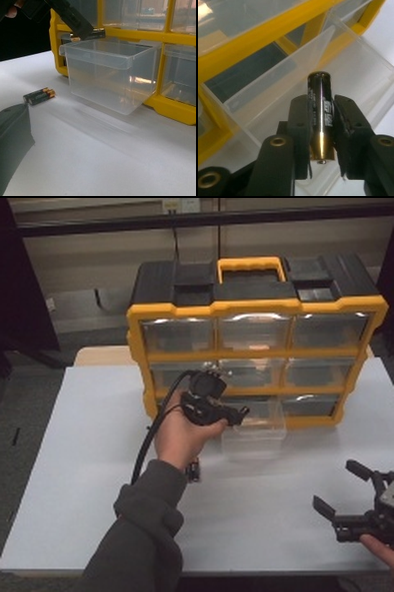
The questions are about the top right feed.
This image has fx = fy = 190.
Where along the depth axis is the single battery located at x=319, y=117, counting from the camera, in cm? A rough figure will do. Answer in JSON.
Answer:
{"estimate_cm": 9}
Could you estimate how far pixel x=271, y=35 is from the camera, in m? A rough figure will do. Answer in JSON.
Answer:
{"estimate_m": 0.13}
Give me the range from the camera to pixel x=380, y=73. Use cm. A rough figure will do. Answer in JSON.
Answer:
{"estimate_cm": 28}
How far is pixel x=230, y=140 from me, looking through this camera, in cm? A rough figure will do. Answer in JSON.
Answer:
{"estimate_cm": 21}
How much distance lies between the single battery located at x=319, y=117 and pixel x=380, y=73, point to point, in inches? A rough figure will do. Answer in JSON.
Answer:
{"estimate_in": 9}
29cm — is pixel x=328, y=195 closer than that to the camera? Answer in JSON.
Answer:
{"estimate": true}
